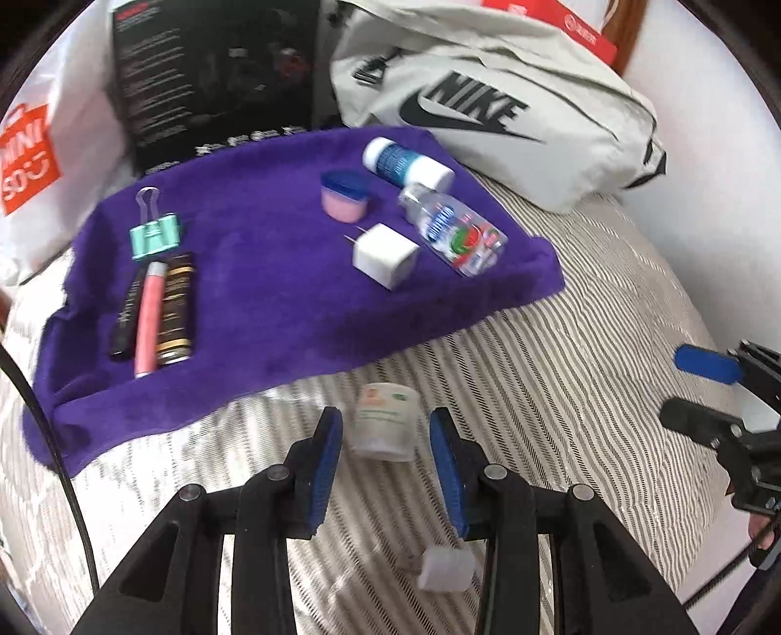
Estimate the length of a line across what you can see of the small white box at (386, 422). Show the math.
Physical span ≈ 3.1 cm
Edge pixels: (352, 416), (420, 428)
Span in the image = √((420 − 352)² + (428 − 416)²) = 69 px
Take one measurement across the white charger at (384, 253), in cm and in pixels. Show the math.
Physical span ≈ 3.2 cm
Edge pixels: (370, 277), (397, 232)
Span in the image = √((397 − 370)² + (277 − 232)²) = 52 px
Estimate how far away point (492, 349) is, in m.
0.179
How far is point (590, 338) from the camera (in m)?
0.196
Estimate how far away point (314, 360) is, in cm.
14.1
